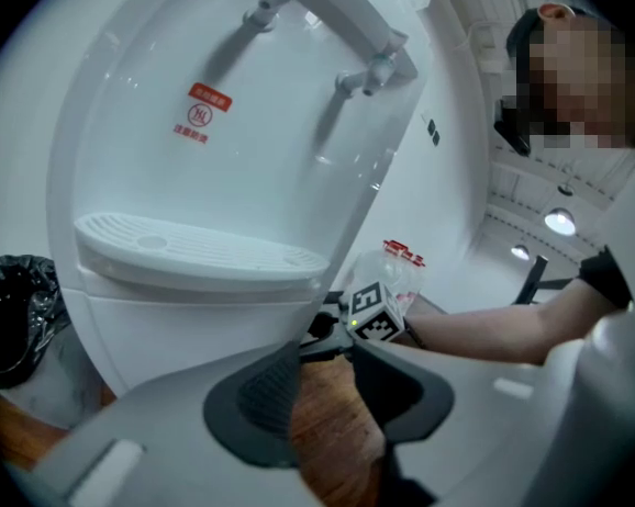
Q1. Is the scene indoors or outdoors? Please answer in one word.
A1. Indoors

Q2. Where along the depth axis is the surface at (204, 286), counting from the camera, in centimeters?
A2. 11.1 cm or so.

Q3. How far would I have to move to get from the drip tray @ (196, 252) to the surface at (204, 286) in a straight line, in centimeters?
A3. They're about 3.2 cm apart.

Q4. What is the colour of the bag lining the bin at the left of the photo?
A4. Black

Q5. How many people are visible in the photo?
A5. There is one person visible.

